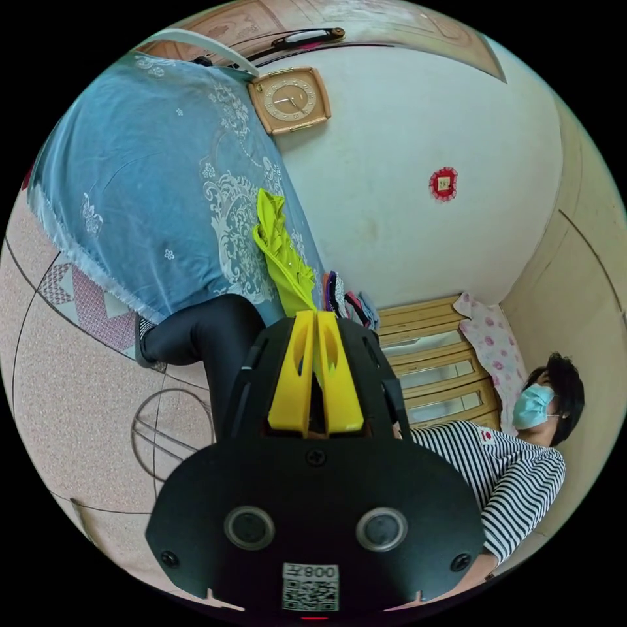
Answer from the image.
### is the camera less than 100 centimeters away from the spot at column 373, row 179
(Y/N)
N

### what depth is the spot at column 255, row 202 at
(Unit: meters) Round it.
approx. 0.74 meters

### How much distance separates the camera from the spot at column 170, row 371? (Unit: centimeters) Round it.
approx. 95 centimeters

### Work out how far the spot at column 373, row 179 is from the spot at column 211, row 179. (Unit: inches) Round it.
approx. 61 inches

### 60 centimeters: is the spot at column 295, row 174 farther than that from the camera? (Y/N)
Y

